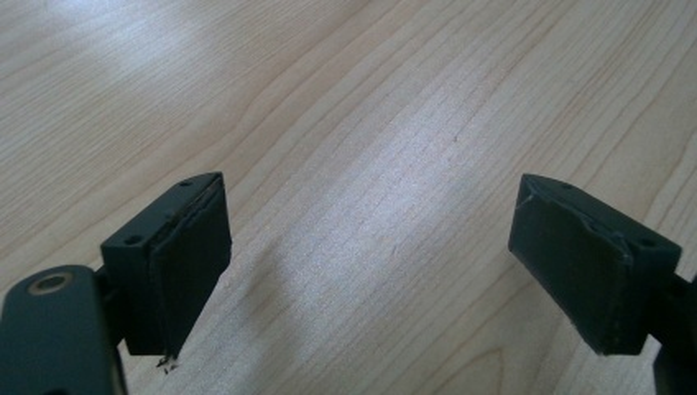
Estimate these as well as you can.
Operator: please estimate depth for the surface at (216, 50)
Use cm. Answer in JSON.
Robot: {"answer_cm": 16.3}
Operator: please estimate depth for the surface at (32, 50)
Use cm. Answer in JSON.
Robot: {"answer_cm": 17.1}
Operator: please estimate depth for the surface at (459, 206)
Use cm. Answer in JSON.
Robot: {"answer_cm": 12.5}
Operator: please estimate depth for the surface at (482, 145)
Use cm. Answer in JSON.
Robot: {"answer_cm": 13.4}
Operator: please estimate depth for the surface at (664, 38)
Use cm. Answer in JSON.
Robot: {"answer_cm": 15.0}
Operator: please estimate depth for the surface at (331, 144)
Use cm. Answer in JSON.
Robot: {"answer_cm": 13.8}
